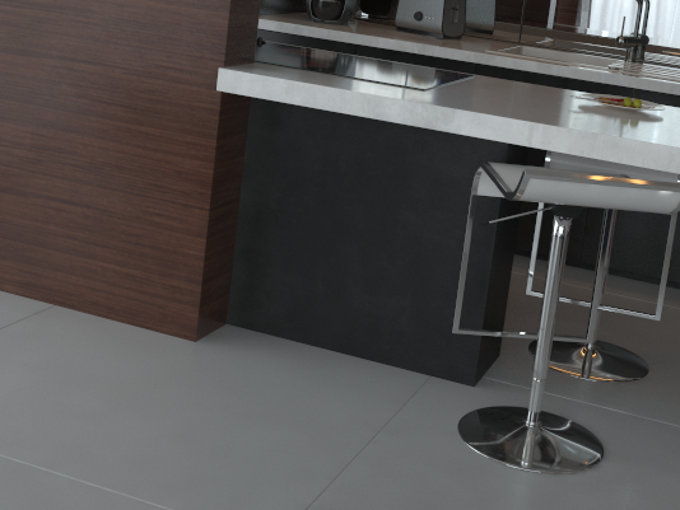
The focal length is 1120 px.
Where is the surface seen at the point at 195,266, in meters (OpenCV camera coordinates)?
(-0.39, 0.03, 3.09)

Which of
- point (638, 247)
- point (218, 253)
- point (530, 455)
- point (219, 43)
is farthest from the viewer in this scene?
point (638, 247)

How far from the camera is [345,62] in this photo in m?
3.32

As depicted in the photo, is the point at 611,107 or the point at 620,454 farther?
the point at 611,107

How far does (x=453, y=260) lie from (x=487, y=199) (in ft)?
0.63

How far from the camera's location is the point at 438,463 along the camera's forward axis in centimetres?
261

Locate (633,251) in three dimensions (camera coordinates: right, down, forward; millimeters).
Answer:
(1086, -13, 4157)

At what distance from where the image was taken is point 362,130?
119 inches

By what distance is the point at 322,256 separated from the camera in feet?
10.3

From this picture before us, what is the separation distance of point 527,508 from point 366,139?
1062 millimetres

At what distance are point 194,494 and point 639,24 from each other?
10.1ft

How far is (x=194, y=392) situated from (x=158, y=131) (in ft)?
2.33

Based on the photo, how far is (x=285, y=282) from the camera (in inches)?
126

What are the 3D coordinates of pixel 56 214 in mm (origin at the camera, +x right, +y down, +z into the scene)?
(-799, -119, 3231)

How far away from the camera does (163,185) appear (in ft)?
10.1

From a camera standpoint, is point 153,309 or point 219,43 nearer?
point 219,43

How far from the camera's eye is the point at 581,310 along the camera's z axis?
3786mm

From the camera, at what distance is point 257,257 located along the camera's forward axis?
3.22m

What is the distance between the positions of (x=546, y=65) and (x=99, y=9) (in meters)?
1.77

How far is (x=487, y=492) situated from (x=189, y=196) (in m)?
1.13

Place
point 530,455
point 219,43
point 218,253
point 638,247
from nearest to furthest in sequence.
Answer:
point 530,455
point 219,43
point 218,253
point 638,247

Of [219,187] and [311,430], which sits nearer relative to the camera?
[311,430]

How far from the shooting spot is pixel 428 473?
255 centimetres
